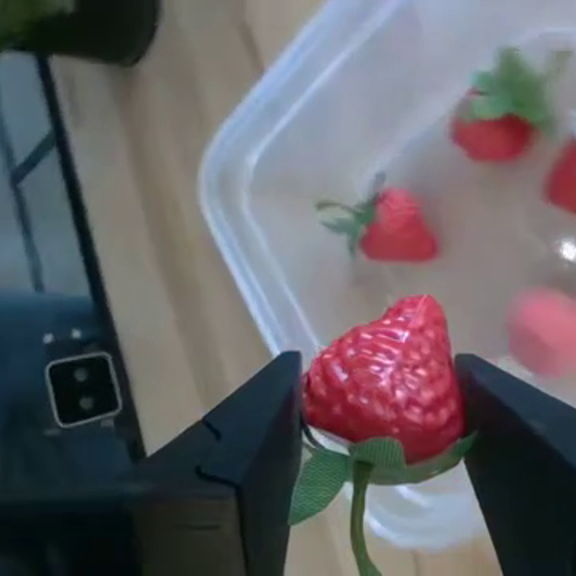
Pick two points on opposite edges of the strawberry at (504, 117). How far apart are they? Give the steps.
Actual span: about 3.9 cm
Opposite edges: (495, 163), (518, 51)
Apparent span = sqrt((518 - 495)^2 + (163 - 51)^2) = 114 px
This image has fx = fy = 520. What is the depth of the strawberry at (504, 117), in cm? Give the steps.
Depth = focal length * actual span / apparent span = 520 * 3.9 / 114 = 17.8 cm
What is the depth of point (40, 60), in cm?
41.4
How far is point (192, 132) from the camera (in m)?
0.32
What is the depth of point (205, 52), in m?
0.31
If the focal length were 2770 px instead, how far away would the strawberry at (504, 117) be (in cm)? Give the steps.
Depth = focal length * actual span / apparent span = 2770 * 3.9 / 114 = 94.8 cm
